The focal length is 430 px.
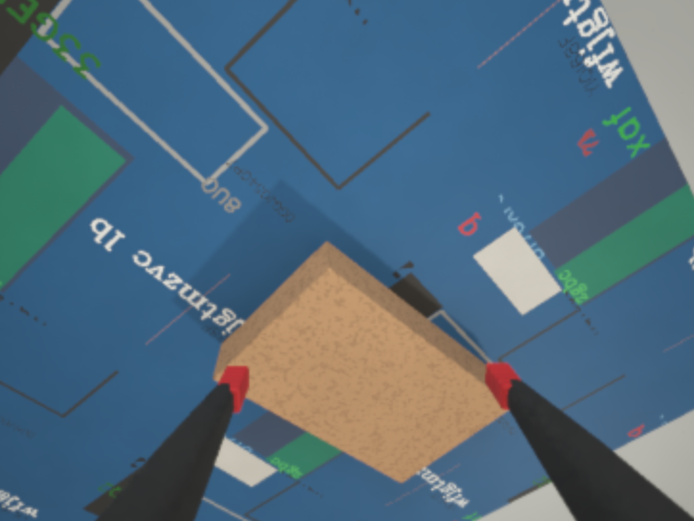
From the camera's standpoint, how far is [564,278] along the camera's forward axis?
27.7 centimetres

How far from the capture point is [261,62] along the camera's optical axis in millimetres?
197

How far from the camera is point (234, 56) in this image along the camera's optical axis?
0.19 meters

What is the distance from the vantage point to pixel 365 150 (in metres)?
0.22

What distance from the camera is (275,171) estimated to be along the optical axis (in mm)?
225

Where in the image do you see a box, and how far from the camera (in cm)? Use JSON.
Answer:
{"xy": [359, 368], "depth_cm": 26.0}

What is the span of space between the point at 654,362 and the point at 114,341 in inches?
14.74

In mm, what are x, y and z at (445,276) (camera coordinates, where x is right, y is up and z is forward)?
(61, -9, 268)

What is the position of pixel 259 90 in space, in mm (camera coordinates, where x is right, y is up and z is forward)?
(-42, 82, 203)

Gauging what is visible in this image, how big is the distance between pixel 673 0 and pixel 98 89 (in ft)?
3.93

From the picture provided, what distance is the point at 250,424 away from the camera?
1.059ft

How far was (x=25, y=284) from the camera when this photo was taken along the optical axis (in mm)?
248

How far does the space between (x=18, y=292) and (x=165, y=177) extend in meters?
0.12

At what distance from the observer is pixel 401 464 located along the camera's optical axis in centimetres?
31.0
